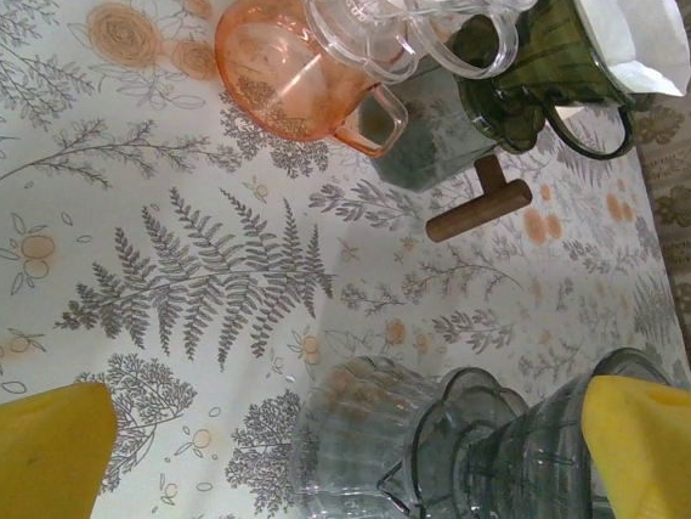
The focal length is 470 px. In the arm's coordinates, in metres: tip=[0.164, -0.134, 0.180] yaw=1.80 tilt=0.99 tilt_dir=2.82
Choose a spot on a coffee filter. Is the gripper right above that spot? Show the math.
Coffee filter: pixel (633, 3)
Spot straight below the gripper: (121, 397)
Error right in the picture ~ 0.213 m
Error up in the picture ~ 0.219 m
Picture right, in the arm's axes = (cos(yaw), sin(yaw)) = (cos(1.80), sin(1.80)) = (-0.227, 0.974)
Picture up, in the arm's axes = (-sin(yaw), cos(yaw)) = (-0.974, -0.227)
Move = error right * picture right + error up * picture up = 0.213 * (-0.227, 0.974) + 0.219 * (-0.974, -0.227) = (-0.262, 0.158) m
Goal = tip + move = (0.164, -0.134) + (-0.262, 0.158) = (-0.098, 0.024) m
Length of the move = sqrt((-0.262)**2 + 0.158**2) = 0.306 m
Lined up (within 0.02 m)? 0.306 >= 0.02, so no
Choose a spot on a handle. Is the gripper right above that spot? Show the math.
Handle: pixel (479, 206)
Spot straight below the gripper: (121, 397)
Error right in the picture ~ 0.200 m
Error up in the picture ~ 0.122 m
Picture right, in the arm's axes = (cos(yaw), sin(yaw)) = (cos(1.80), sin(1.80)) = (-0.227, 0.974)
Picture up, in the arm's axes = (-sin(yaw), cos(yaw)) = (-0.974, -0.227)
Move = error right * picture right + error up * picture up = 0.200 * (-0.227, 0.974) + 0.122 * (-0.974, -0.227) = (-0.164, 0.167) m
Goal = tip + move = (0.164, -0.134) + (-0.164, 0.167) = (0.000, 0.033) m
Length of the move = sqrt((-0.164)**2 + 0.167**2) = 0.234 m
Lined up (within 0.02 m)? 0.234 >= 0.02, so no
